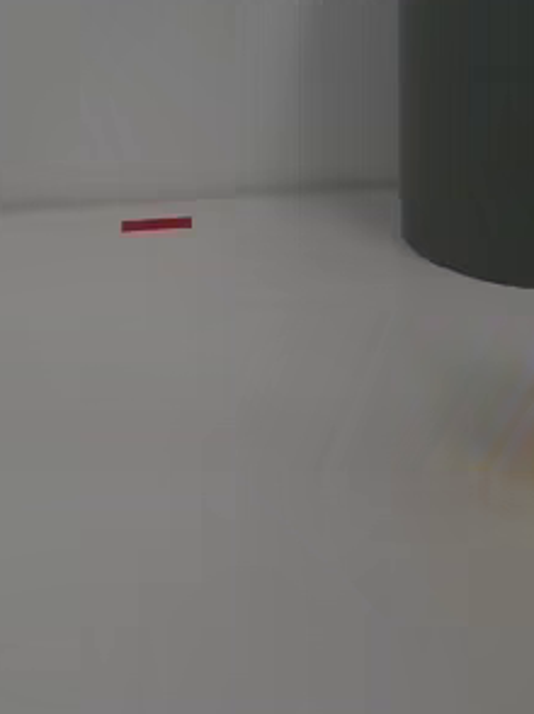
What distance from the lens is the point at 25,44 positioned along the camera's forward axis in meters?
0.614

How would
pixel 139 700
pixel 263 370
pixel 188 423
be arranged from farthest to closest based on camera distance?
1. pixel 263 370
2. pixel 188 423
3. pixel 139 700

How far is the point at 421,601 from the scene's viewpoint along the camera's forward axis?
1.072 ft

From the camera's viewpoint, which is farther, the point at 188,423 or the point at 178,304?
the point at 178,304

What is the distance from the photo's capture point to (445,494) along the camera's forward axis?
1.259 feet

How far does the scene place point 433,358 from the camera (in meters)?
0.483

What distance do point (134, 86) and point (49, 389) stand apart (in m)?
0.258

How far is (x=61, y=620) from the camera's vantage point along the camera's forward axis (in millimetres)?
318

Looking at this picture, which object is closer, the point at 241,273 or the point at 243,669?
the point at 243,669

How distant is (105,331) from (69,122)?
7.62 inches

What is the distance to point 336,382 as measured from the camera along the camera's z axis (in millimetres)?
464

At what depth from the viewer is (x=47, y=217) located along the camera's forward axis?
0.650 m

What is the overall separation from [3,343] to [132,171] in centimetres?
20.2

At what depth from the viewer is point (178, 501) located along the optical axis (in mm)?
381

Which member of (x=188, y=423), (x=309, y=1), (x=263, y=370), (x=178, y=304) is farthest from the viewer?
(x=309, y=1)

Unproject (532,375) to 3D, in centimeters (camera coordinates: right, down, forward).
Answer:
(12.6, 1.0, 46.7)

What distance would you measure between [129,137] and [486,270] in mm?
254

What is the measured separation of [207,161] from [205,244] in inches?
3.21

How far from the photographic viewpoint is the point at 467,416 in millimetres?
437

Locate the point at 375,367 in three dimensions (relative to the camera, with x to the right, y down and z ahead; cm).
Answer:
(5.2, 0.6, 47.6)

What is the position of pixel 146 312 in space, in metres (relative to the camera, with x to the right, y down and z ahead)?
(-0.067, -0.024, 0.533)

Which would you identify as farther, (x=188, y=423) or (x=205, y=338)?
(x=205, y=338)
